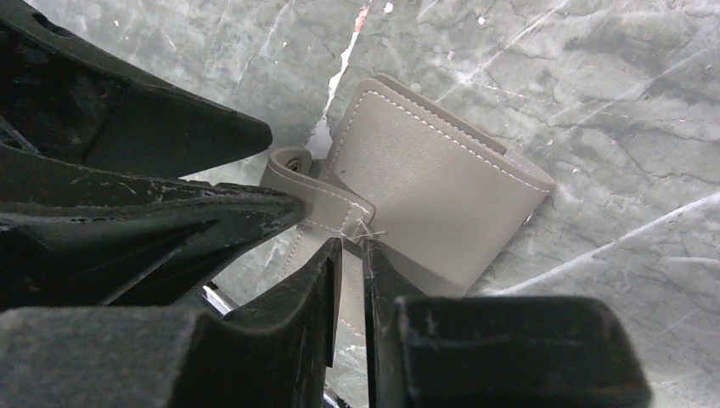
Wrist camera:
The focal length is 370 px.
(1) How far is the point at 405,63 from where the picture was taken?
A) 8.7 cm B) 5.3 cm C) 14.4 cm
Solution: C
(2) i need the depth for the point at 652,80
A) 5.1 cm B) 24.2 cm C) 11.1 cm D) 52.8 cm
Solution: C
(3) I want to know how far the point at 116,298 is from the point at 178,154.
A) 3.1 cm B) 13.5 cm C) 1.5 cm D) 6.4 cm
Solution: D
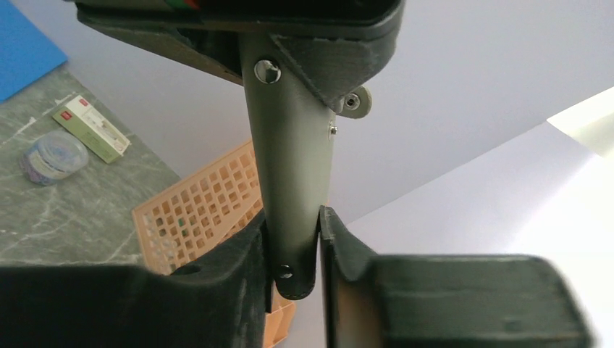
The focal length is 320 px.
(4) How far is the point at 340,179 from where the picture was taken?
A) 144.7 cm B) 82.6 cm
Solution: B
(5) i need the depth for the point at 286,310
A) 71.3 cm B) 142.1 cm
Solution: A
(6) I want to know how far the point at 491,278 is from the point at 587,189.
A) 83.7 cm B) 42.9 cm
Solution: A
